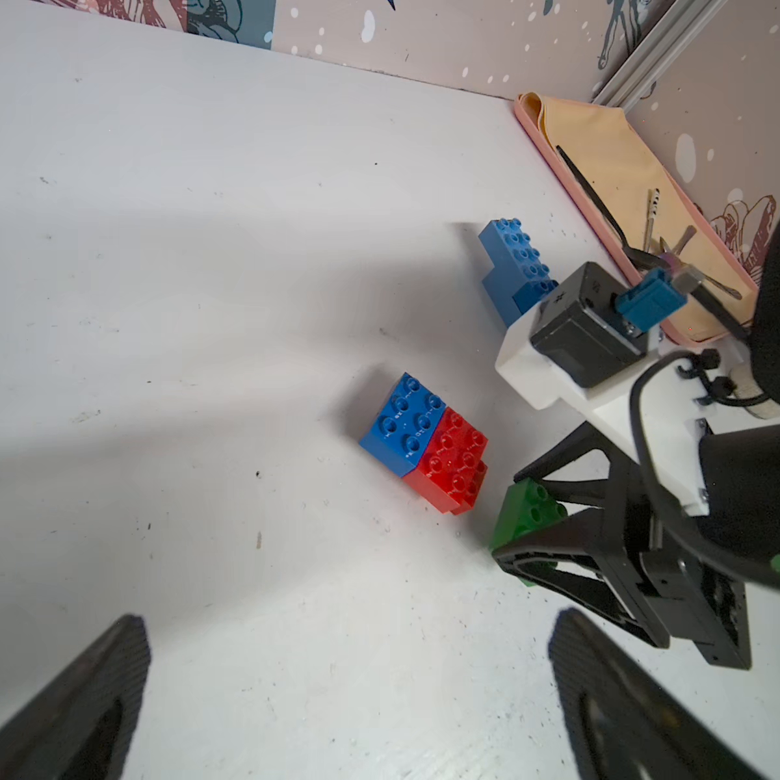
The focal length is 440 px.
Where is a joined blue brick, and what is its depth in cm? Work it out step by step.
Location: (398, 437)
Opposite edges: (382, 462), (427, 390)
Span in the image = √((427 - 382)² + (462 - 390)²) = 85 px
Actual span ≈ 5.0 cm
Distance = focal length × actual span / span in the image = 440 × 5.0 / 85 = 25.9 cm
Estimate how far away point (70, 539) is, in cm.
20.0
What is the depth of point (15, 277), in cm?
24.3
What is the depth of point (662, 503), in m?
0.17
